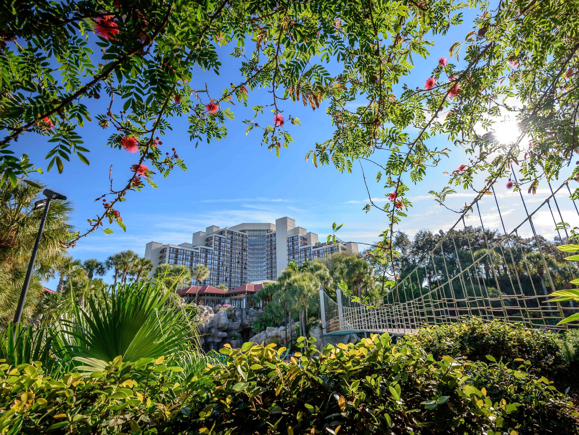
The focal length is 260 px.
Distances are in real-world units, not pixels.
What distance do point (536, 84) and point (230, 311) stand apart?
101 ft

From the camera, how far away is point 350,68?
2.35 metres

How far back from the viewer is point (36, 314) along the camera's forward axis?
12.0 meters

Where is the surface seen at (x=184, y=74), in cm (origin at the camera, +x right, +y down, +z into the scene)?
(-57, -78, 145)

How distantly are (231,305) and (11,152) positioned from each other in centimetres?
4335

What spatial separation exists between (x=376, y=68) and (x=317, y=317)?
2184cm

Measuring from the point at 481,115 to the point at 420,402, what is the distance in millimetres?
3116

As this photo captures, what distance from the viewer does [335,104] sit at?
2.73m

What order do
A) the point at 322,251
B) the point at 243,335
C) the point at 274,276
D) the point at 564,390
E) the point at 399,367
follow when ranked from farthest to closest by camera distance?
the point at 274,276 > the point at 322,251 > the point at 243,335 > the point at 564,390 > the point at 399,367

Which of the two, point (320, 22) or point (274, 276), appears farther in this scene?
point (274, 276)

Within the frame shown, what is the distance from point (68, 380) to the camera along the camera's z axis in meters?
0.94

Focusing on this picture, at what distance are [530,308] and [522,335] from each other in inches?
14.3

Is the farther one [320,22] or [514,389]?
[320,22]

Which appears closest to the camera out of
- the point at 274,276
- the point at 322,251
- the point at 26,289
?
the point at 26,289

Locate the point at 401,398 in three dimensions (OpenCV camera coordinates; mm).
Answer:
(439, 706, 1016)

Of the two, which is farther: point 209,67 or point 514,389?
point 209,67

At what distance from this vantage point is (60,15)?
118 cm

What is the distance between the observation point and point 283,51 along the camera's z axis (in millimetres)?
2272

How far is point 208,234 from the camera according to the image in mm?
77327

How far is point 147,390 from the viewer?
1.10 metres

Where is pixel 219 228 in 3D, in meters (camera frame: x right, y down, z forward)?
(-21.07, 3.21, 78.91)

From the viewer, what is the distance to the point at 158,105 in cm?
211

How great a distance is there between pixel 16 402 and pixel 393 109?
9.14ft
